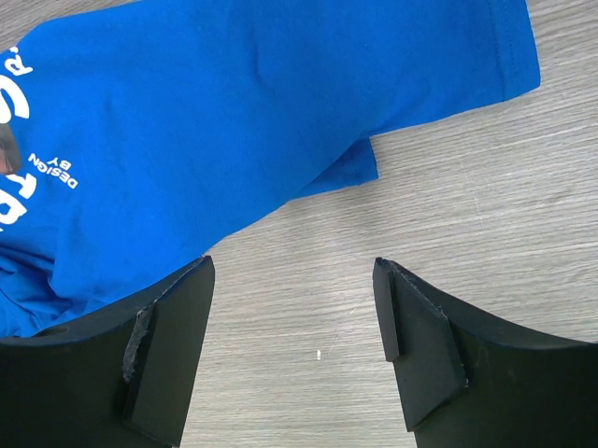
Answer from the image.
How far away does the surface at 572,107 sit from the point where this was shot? It's roughly 19.7 cm from the lens.
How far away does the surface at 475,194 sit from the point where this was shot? It's roughly 22.0 cm from the lens.
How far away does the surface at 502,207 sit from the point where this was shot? It's roughly 21.8 cm from the lens.
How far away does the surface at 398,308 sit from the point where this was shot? It's roughly 12.0 cm from the lens.
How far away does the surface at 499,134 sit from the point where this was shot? It's roughly 20.9 cm from the lens.
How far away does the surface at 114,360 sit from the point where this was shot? It's roughly 7.1 cm from the lens.
